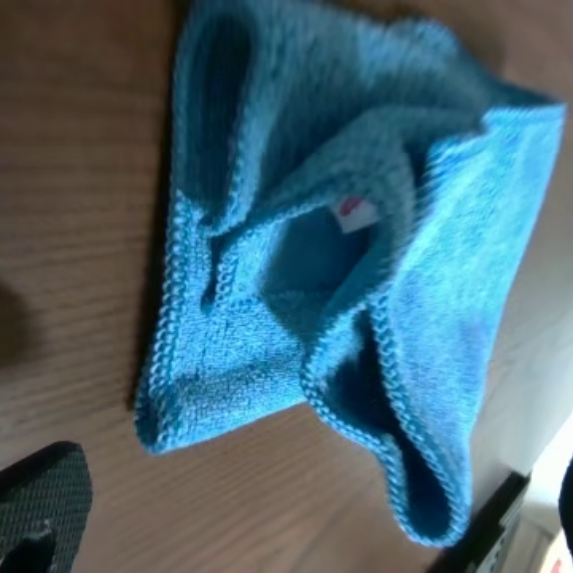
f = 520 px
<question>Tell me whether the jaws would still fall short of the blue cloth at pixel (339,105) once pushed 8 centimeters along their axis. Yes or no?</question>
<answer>No</answer>
